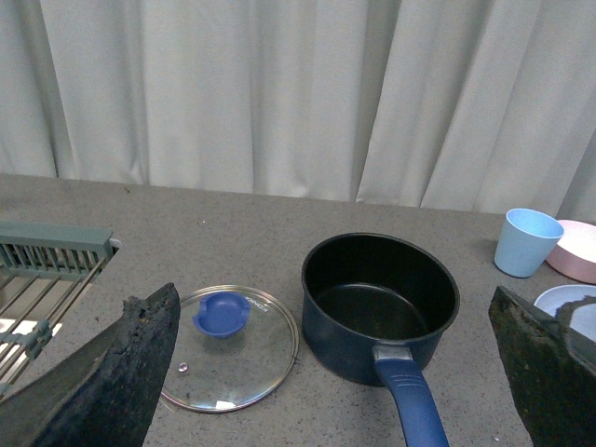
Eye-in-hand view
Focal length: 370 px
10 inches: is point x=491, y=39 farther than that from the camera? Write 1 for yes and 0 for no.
1
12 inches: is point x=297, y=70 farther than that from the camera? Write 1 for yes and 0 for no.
1
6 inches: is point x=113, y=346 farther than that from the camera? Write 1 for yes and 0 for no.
0
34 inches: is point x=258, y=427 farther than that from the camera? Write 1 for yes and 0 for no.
0
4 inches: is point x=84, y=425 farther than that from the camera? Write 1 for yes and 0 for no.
0
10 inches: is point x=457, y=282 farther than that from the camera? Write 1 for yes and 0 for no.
1
